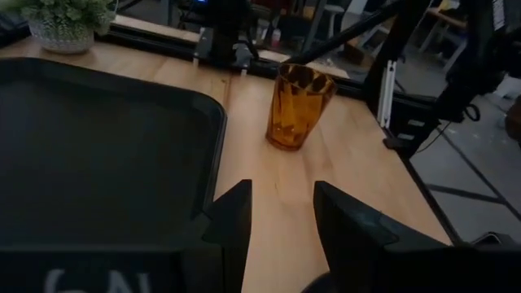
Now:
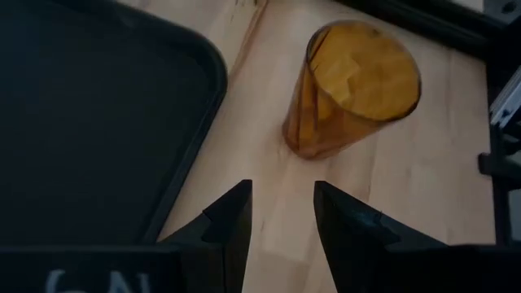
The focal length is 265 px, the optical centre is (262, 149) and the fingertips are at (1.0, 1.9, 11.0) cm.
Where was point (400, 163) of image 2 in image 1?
[342, 148]
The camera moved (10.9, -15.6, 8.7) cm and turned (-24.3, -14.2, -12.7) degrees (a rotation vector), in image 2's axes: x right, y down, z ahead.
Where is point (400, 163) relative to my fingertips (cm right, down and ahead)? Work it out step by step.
Same point in image 1: (342, 148)
Lens distortion: small
Without the rotation = (342, 148) rotated by (24.3, 14.2, 12.7) degrees = (445, 52)
Parallax in y = 52 - 163 = -111 px
Pixels from centre = 52 - 149 = -97 px
Depth = (focal length × move down - pixels from centre × move ahead) / parallax = (265 × (-15.6) - (-97) × 8.7) / (-111) = (-4134 - (-843.9)) / (-111) = -3290.1 / (-111) = 29.6 cm
Right of the camera = (x - centre x) × depth / focal length = (400 - 262) × 29.6 / 265 = 15.4 cm
Down from the camera = (y - centre y) × depth / focal length = (163 - 149) × 29.6 / 265 = 1.6 cm
Offset = (right, down, depth) - fingertips = (15.4, 1.6, 29.6) - (1.0, 1.9, 11.0) = (14.4, -0.3, 18.6) cm
Would the fingertips close on that exact spot? no
